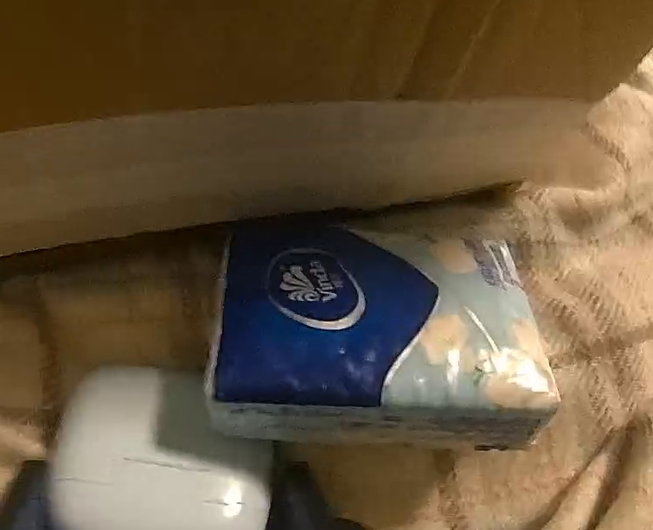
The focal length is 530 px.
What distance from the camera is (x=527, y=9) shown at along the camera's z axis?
0.292ft

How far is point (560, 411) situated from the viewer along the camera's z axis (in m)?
0.125

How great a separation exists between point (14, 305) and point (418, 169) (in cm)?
10.9

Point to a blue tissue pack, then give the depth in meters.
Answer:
[372, 336], 0.103 meters

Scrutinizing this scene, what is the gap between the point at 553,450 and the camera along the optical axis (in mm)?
121

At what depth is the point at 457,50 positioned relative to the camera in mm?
95

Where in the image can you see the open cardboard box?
(147,34)

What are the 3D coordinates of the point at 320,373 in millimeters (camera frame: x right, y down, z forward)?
(-1, 20, 96)

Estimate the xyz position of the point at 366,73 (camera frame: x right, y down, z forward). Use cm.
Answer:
(0.9, -3.5, 9.4)

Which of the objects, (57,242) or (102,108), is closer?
(102,108)

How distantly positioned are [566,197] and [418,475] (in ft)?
0.338

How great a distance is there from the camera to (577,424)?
12.3 centimetres

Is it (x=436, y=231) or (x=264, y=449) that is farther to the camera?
(x=436, y=231)

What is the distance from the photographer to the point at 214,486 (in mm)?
95

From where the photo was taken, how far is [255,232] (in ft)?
0.405

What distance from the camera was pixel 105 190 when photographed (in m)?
0.100

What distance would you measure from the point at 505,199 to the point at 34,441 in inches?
5.79

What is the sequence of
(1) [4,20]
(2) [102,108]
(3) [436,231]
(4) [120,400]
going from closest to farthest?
1. (1) [4,20]
2. (2) [102,108]
3. (4) [120,400]
4. (3) [436,231]

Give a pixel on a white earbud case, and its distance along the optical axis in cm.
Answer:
(156, 479), 9.3 cm
